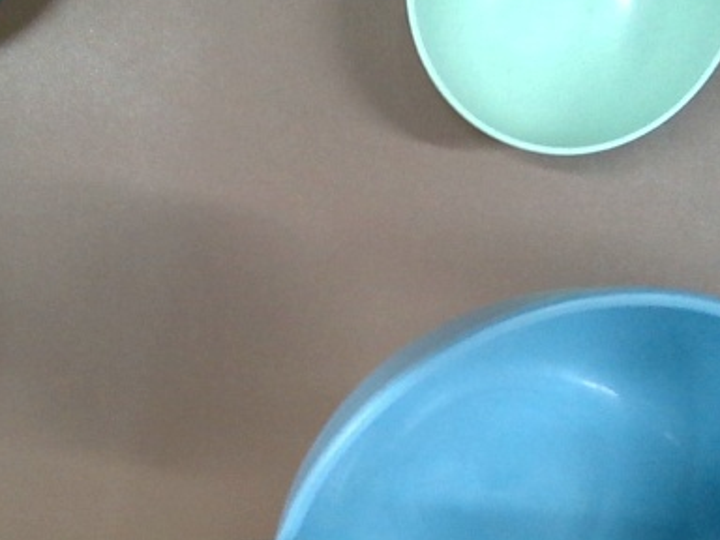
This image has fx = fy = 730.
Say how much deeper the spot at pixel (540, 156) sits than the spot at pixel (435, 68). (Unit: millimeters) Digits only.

61

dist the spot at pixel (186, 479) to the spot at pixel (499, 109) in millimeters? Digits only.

247

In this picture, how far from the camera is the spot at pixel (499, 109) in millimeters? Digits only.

339

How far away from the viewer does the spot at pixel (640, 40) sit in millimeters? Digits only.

343

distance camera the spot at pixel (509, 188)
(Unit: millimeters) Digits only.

370

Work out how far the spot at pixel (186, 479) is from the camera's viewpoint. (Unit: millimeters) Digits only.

384

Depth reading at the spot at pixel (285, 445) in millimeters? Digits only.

384

